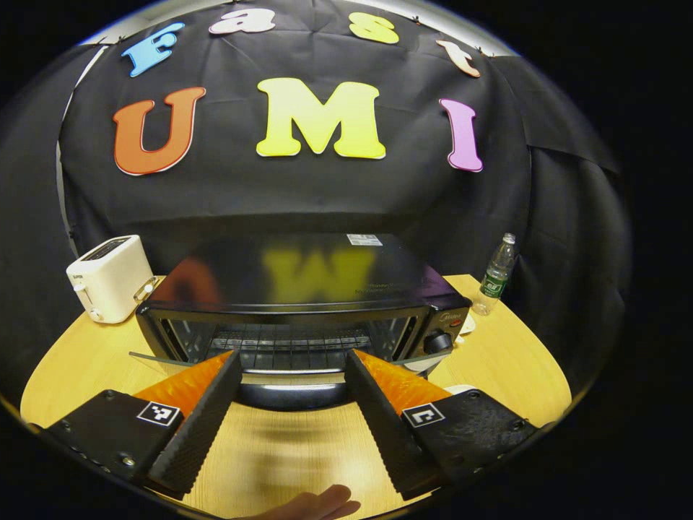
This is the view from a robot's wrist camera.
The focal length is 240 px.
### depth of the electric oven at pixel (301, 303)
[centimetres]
17.6

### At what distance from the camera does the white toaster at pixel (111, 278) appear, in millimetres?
259

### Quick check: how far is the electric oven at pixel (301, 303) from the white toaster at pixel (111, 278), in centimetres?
40.3

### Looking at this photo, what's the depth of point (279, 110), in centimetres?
42.9

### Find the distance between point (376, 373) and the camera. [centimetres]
11.7

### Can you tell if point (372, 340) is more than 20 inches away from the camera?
no

